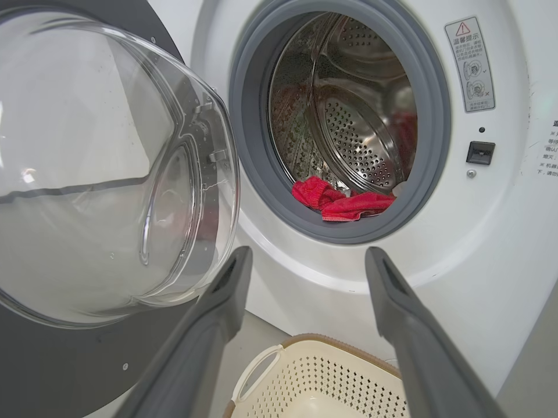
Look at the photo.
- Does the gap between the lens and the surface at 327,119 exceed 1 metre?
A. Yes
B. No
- B.
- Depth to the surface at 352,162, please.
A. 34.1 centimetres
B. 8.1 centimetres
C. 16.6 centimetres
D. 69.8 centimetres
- D.
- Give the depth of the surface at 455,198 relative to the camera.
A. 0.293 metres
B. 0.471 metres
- A.
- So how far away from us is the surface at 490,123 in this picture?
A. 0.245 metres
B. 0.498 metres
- A.
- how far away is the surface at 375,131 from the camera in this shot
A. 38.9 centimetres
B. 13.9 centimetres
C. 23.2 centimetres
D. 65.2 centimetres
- D.
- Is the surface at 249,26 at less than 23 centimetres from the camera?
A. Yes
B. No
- B.
